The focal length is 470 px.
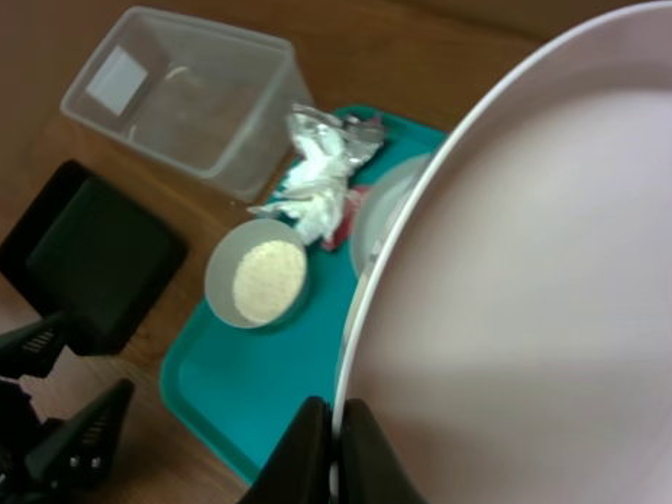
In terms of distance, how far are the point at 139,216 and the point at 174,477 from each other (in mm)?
338

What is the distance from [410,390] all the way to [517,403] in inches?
1.41

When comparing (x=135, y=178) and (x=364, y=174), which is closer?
(x=364, y=174)

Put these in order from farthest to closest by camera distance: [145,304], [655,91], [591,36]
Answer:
1. [145,304]
2. [655,91]
3. [591,36]

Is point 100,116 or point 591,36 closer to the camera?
point 591,36

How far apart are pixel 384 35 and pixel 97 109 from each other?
419 millimetres

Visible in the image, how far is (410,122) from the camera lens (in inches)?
21.09

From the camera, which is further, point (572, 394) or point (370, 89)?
point (370, 89)

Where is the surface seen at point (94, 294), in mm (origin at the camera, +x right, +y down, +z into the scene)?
(-322, 57, 624)

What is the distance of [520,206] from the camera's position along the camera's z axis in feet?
0.382

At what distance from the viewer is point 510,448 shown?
0.127m

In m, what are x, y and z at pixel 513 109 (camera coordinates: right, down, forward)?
(0.040, -0.032, 0.106)

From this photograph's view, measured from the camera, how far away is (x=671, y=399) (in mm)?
146

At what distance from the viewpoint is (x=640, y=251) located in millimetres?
135

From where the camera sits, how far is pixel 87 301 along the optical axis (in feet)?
2.043

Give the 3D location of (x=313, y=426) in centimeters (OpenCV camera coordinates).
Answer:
(-0.4, 2.8, 7.7)

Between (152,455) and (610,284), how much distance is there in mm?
522

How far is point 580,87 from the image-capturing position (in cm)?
11.5

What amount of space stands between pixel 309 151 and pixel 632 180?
0.436 m

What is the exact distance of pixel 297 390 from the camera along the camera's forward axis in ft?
1.589

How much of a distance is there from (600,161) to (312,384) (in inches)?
15.85

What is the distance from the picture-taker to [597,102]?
11.9 centimetres

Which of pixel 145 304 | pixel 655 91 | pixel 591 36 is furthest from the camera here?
pixel 145 304
